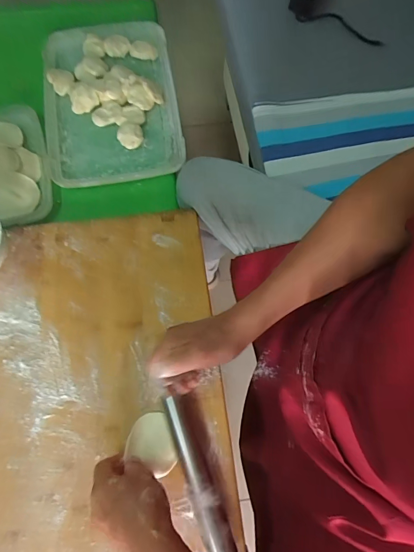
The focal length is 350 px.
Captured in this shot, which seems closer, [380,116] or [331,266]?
[331,266]

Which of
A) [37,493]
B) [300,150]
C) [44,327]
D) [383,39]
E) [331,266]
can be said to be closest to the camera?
[331,266]

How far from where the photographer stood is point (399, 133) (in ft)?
2.166

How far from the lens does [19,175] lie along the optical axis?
62.7cm

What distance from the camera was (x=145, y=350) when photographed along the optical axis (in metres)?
0.516

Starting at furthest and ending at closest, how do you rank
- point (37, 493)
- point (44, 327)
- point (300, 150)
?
point (300, 150), point (44, 327), point (37, 493)

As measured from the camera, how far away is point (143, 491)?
1.197 feet

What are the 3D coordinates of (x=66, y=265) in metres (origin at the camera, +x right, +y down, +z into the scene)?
(-0.223, -0.016, 0.561)

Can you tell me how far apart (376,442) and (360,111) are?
59.3 centimetres

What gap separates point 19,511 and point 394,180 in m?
0.575

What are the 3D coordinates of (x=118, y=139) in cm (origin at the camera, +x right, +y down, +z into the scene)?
(-16.7, -25.9, 67.0)

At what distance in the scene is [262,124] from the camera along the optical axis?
2.164ft

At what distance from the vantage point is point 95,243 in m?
0.575

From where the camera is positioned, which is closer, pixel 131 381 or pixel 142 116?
pixel 131 381

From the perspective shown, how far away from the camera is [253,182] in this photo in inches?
22.02

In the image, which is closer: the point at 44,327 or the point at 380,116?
the point at 44,327

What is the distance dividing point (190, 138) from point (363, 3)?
649 millimetres

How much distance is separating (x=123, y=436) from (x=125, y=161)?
0.469m

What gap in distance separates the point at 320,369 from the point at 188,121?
1083 mm

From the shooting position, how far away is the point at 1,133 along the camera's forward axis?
65.4 cm

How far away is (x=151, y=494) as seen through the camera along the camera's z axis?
36.4 centimetres

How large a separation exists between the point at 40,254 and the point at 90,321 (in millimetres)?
144

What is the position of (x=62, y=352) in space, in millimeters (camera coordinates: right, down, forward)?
(-211, 111, 517)
